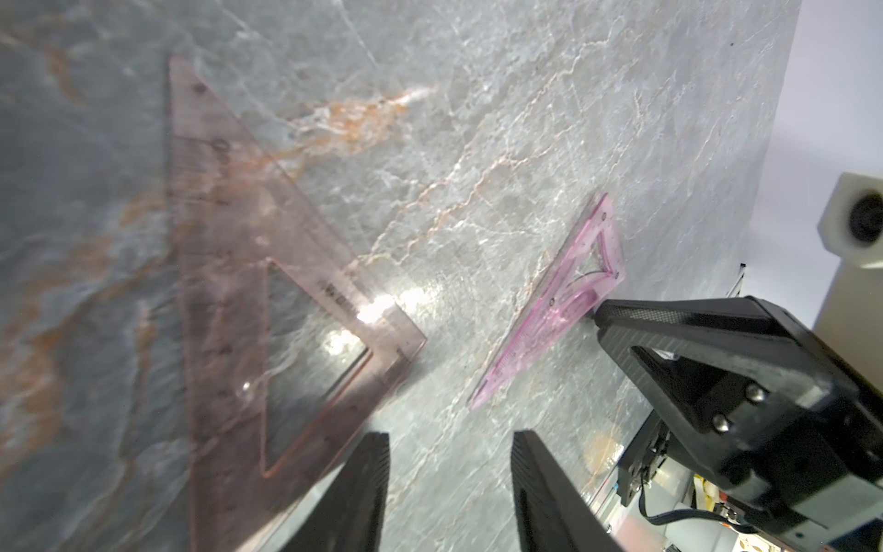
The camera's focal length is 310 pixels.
the pink triangle ruler at (565, 297) sideways distance from gripper: right 0.062 metres
required lateral move for the purplish triangular ruler at (249, 231): left
gripper advance needed to reach the pink triangle ruler at (565, 297): 0.073 metres
